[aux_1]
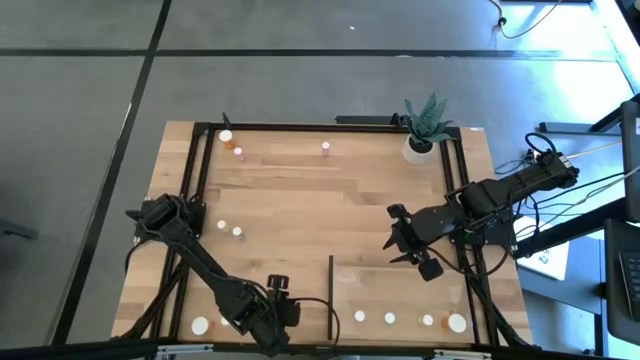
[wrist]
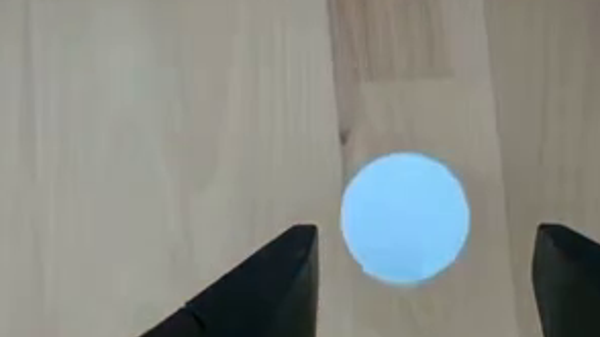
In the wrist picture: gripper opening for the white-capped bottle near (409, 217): 26 mm
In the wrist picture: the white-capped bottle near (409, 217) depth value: 135 mm
